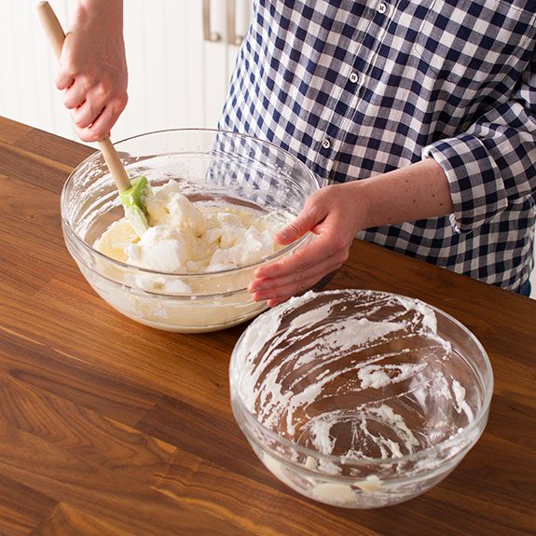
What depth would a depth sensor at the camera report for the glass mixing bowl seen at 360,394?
1.32 m
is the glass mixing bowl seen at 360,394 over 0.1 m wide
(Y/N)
Y
